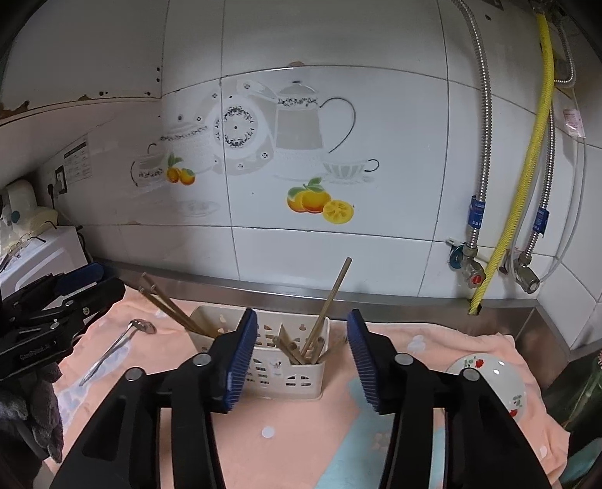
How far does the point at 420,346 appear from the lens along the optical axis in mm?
379

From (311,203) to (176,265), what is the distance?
0.320m

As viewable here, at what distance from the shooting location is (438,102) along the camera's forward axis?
0.245 m

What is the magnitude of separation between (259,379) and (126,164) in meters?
0.476

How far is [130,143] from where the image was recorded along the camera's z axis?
35.1 cm

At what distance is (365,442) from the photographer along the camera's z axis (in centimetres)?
24.8

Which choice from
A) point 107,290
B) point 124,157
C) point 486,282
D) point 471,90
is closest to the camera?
point 107,290

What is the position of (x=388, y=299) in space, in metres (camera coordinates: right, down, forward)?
(0.152, 0.093, 0.383)

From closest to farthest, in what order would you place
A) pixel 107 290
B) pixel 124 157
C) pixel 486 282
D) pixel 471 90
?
pixel 107 290 → pixel 471 90 → pixel 486 282 → pixel 124 157

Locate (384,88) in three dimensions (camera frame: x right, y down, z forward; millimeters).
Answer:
(111, -210, 256)

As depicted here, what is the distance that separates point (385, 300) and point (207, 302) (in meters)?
0.339

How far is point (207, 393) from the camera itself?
0.218 feet

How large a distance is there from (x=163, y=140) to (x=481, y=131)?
20.13 inches

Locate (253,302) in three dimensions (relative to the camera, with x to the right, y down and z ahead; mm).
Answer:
(-86, 104, 420)

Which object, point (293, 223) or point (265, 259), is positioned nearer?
point (293, 223)

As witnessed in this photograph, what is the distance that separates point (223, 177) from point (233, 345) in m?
0.319

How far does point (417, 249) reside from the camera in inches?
13.66

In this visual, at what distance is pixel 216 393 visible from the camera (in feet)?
0.221

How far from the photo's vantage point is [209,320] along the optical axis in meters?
0.335

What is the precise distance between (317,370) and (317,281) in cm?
16.1

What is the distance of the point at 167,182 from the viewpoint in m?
0.377

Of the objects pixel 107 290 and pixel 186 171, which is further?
pixel 186 171
